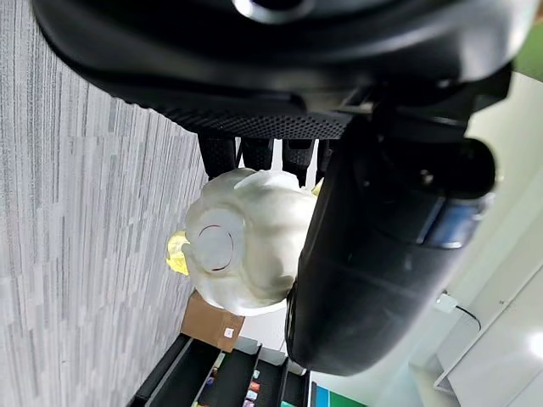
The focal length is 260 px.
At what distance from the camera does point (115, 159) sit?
1119 mm

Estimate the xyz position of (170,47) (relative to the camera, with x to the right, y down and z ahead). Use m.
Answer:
(-0.023, -0.034, 0.053)

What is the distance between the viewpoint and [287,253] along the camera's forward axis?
11.6cm

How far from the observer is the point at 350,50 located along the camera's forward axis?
1.86 inches

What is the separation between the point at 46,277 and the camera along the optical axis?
3.205 feet

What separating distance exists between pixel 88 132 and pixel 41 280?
0.574m

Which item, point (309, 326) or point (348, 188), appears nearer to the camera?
point (348, 188)

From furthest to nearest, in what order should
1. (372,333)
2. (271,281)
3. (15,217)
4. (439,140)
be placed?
(15,217)
(271,281)
(372,333)
(439,140)

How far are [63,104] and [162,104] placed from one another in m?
1.033

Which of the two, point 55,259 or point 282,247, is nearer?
point 282,247

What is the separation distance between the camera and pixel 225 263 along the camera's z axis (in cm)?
11.9

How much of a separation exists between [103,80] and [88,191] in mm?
1220

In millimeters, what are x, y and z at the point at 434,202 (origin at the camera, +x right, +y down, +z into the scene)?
(32, -3, 55)

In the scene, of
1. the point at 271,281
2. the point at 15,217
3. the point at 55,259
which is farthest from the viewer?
the point at 55,259

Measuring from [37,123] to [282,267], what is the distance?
39.26 inches

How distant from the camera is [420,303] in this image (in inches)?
2.74

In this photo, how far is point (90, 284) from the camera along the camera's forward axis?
1238mm

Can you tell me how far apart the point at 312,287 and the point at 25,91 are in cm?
99.1

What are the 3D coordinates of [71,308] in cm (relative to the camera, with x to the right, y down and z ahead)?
(-95.9, 42.2, 117.2)

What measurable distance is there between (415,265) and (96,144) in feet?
4.009

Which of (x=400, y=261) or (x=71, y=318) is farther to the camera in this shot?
(x=71, y=318)

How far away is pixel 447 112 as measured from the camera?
0.052m

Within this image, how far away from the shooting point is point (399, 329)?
0.241ft
